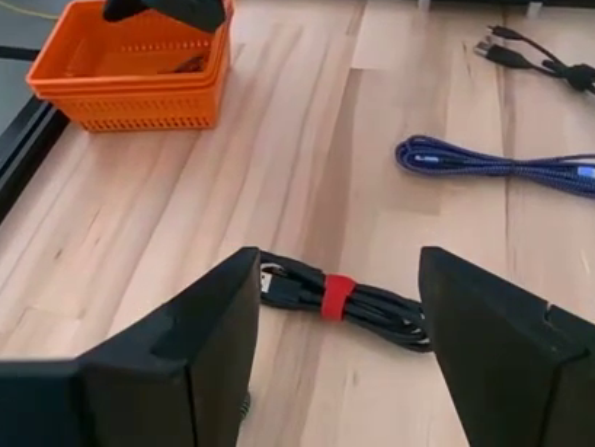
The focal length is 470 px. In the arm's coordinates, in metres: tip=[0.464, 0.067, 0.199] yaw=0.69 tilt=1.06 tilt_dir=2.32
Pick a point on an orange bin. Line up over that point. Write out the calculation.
Orange bin: pixel (114, 91)
Going straight down, the gripper lands: below the picture
Offset right in the picture ~ -0.171 m
Offset up in the picture ~ 0.242 m
Picture right, in the arm's axes = (cos(yaw), sin(yaw)) = (cos(0.69), sin(0.69)) = (0.771, 0.637)
Picture up, in the arm's axes = (-sin(yaw), cos(yaw)) = (-0.637, 0.771)
Move = offset right * picture right + offset up * picture up = -0.171 * (0.771, 0.637) + 0.242 * (-0.637, 0.771) = (-0.286, 0.078) m
Goal = tip + move = (0.464, 0.067) + (-0.286, 0.078) = (0.178, 0.145) m
Distance to move = sqrt((-0.286)**2 + 0.078**2) = 0.296 m
Lined up before the move (within 0.02 m)? 0.296 >= 0.02, so no
